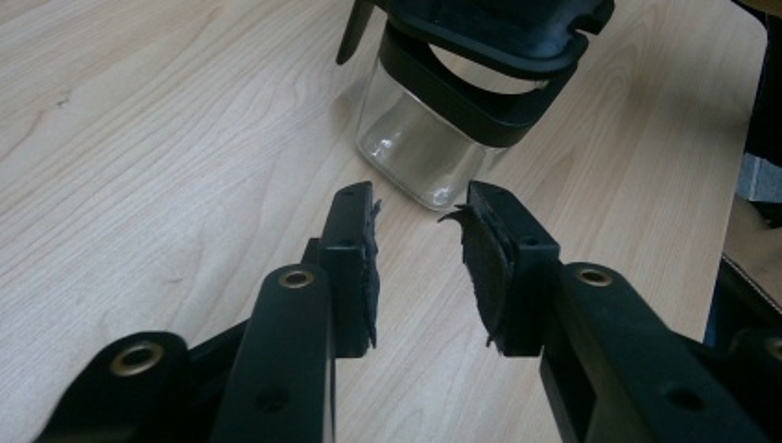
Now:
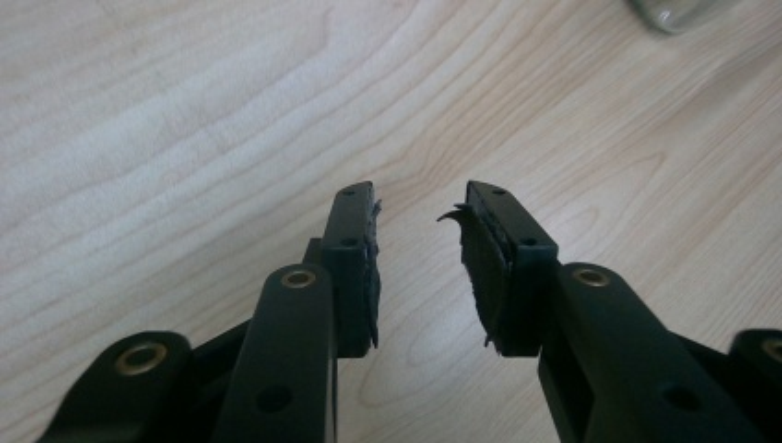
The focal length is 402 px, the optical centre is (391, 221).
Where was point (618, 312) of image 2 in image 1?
on the gripper
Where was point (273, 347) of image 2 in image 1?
on the gripper
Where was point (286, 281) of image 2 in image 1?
on the gripper
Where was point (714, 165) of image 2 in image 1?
hidden
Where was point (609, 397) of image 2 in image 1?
on the gripper
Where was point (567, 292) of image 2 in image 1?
on the gripper
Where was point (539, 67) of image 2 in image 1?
hidden
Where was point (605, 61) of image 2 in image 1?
[395, 256]
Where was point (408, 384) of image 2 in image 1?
out of view
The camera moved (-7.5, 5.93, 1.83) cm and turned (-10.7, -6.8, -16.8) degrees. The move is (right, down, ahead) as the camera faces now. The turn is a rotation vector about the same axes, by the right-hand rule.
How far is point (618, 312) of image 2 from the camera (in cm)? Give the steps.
Match in image 1: it moves with the camera, so can't triangulate
Estimated depth ≈ 6.5 cm
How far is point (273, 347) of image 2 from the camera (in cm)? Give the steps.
Match in image 1: it moves with the camera, so can't triangulate
Estimated depth ≈ 5.9 cm
